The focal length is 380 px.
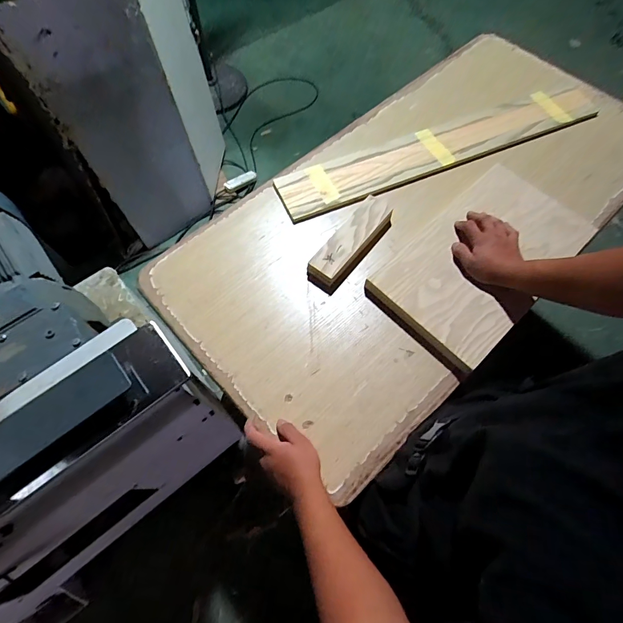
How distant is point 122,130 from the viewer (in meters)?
1.40

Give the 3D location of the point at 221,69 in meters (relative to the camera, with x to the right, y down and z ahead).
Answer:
(-0.528, -1.423, 2.228)

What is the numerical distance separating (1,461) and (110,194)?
1263 millimetres

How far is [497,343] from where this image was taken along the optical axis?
664mm

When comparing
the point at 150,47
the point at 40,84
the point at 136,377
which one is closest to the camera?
the point at 136,377

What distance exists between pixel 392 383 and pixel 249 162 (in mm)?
1814

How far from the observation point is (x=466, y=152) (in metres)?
0.88

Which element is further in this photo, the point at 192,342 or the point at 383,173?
the point at 383,173

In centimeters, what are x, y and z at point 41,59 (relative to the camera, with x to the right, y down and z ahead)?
(-76.4, -71.2, 107.2)

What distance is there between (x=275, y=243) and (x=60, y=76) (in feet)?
3.08

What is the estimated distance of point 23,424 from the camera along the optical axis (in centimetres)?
59.1

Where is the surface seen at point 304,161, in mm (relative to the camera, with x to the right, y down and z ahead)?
(-17, -351, 888)

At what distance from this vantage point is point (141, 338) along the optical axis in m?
0.71

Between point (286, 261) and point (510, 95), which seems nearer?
point (286, 261)

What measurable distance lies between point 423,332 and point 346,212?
12.29 inches

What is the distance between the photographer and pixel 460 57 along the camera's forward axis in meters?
1.02

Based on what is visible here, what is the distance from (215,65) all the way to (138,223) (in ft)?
3.72

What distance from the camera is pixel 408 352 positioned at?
69.9cm

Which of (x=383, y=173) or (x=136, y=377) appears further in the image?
(x=383, y=173)

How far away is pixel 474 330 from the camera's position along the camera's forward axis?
67.6 cm

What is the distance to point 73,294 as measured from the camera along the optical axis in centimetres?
85.0

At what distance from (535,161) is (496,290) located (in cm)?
39.1

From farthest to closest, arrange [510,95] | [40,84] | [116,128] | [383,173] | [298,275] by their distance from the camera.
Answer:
1. [116,128]
2. [40,84]
3. [510,95]
4. [383,173]
5. [298,275]
